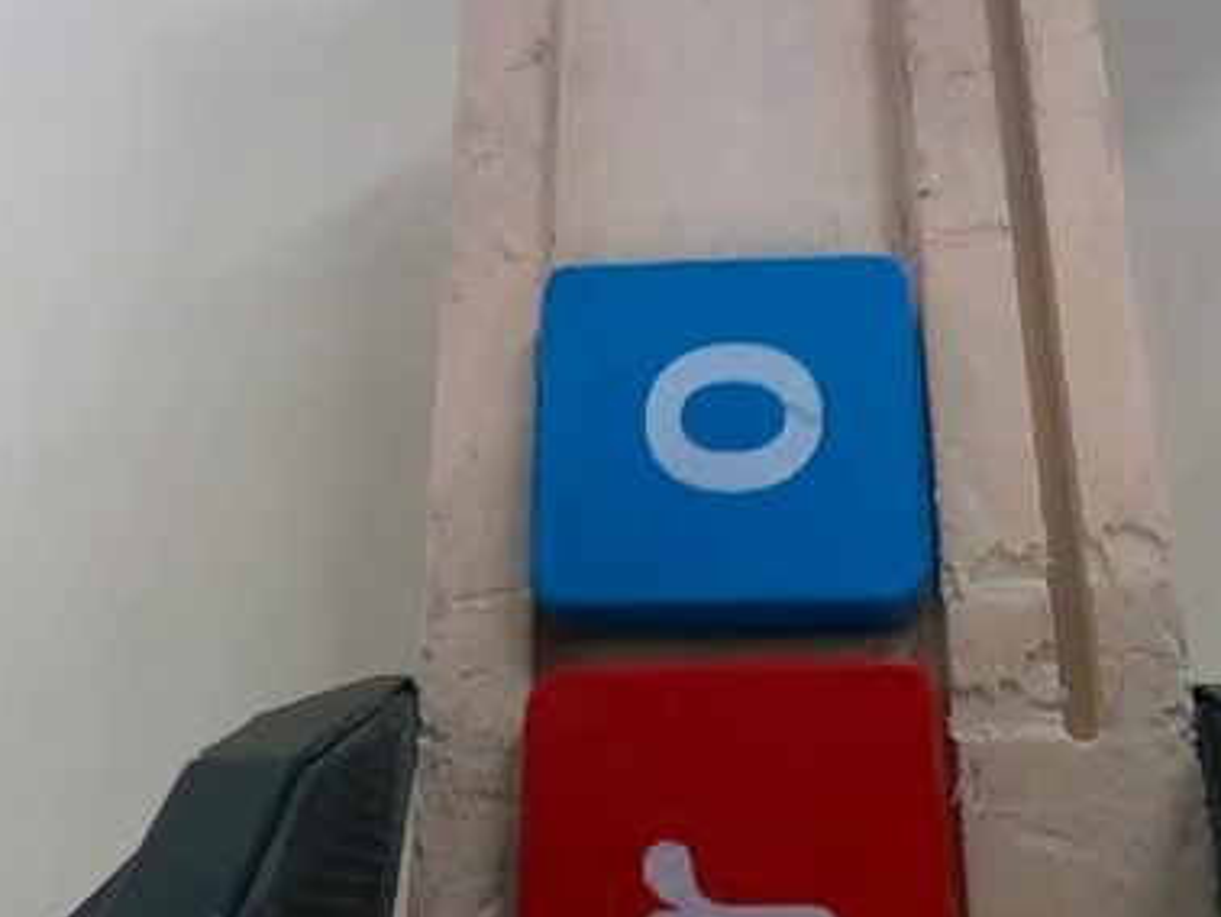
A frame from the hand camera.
From the image, the width of the blue block is estimated at 31 mm.
